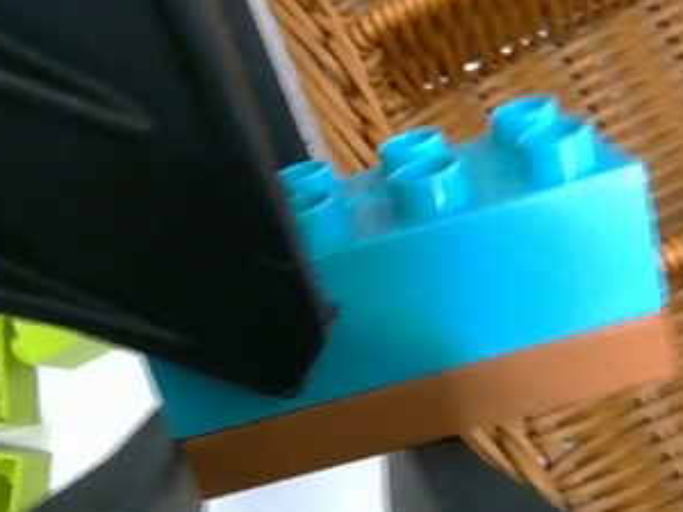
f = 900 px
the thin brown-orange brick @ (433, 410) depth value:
114 mm
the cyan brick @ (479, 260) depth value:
107 mm
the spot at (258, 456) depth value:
115 mm
